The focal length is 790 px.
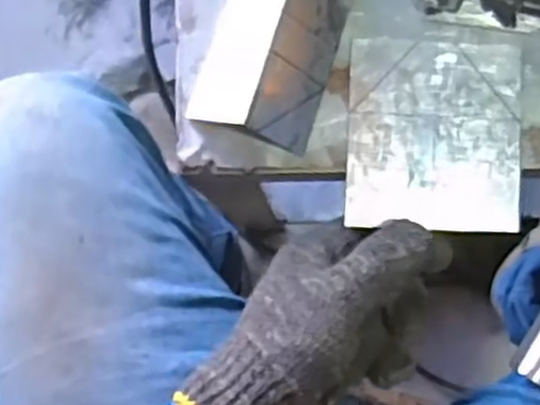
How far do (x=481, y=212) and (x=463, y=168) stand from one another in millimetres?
25

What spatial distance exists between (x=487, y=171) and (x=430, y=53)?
0.070 m

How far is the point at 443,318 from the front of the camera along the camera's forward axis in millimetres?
935

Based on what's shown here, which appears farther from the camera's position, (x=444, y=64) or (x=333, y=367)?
(x=444, y=64)

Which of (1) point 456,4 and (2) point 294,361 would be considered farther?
(1) point 456,4

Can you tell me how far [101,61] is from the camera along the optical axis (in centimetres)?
96.3

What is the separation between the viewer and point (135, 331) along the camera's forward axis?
17.02 inches

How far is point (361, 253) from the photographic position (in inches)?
15.16

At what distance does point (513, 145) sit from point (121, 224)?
8.54 inches

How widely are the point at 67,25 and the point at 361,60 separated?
63.9 centimetres

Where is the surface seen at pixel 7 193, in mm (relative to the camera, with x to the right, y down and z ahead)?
(-141, -5, 442)

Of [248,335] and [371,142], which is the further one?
[371,142]

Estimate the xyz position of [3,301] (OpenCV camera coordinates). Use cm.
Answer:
(-13.9, 5.2, 42.9)

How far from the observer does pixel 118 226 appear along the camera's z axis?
0.443m

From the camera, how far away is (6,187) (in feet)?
1.455

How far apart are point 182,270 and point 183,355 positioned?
48mm

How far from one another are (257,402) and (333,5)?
0.680ft

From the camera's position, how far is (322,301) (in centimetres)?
37.1

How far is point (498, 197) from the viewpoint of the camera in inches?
16.28

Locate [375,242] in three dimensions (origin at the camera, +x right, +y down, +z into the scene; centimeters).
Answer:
(5.2, 2.0, 38.9)

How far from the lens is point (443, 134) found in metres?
0.418
